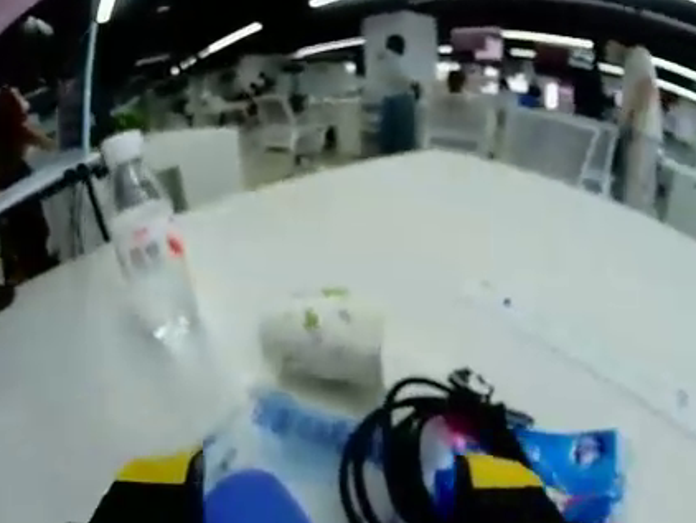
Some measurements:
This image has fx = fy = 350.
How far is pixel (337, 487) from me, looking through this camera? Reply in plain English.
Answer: Pixel (337, 487) sits about 5.9 inches away.
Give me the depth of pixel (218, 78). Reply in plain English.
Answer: Depth: 186.2 inches.
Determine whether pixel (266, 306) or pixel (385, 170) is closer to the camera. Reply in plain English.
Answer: Pixel (266, 306) sits closer.
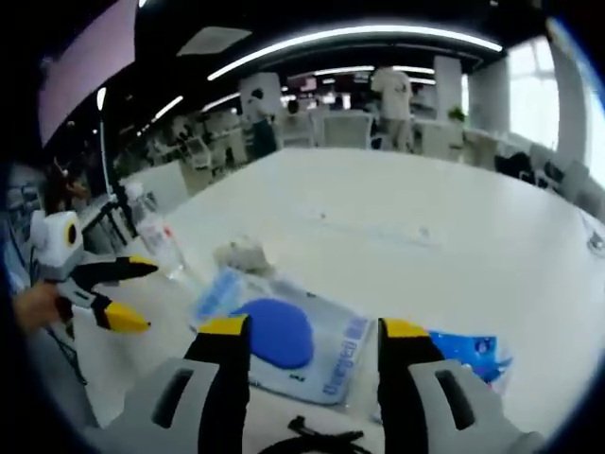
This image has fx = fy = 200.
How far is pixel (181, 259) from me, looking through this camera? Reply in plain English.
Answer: Pixel (181, 259) sits about 12.2 inches away.
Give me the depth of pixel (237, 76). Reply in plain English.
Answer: Depth: 161.2 inches.
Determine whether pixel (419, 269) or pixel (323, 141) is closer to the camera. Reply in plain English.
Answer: Pixel (419, 269) sits closer.
